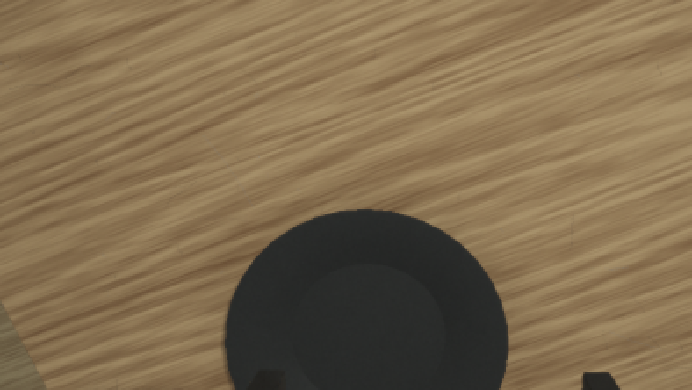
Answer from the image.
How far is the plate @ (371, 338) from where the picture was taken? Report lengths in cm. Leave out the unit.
36.0

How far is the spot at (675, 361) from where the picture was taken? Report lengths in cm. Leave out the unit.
34.7

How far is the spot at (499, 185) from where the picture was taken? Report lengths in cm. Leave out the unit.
33.8

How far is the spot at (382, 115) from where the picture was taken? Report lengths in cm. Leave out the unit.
33.8

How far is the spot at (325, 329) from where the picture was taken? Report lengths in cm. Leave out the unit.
36.2

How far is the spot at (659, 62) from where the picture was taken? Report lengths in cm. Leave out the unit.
31.5

